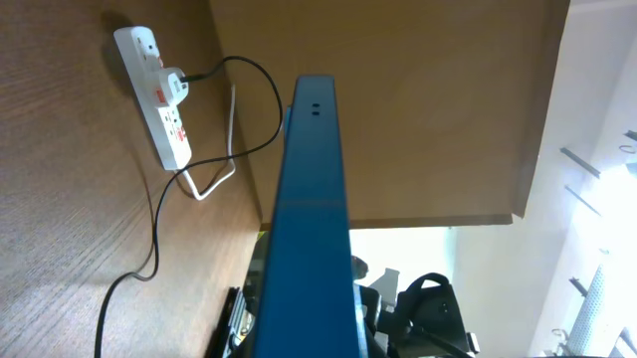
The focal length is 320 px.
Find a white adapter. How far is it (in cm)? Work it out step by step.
Position in the image: (160, 89)
Opposite edges: (138, 27), (189, 160)
Size in the image = √((189 − 138)² + (160 − 27)²) = 142 px
Physical size ≈ 20.5 cm
Distance = focal length × physical size ÷ size in the image = 320 × 20.5 ÷ 142 = 46.2 cm
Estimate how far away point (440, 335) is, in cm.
26.4
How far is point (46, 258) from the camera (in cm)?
29.6
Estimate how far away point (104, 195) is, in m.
0.373
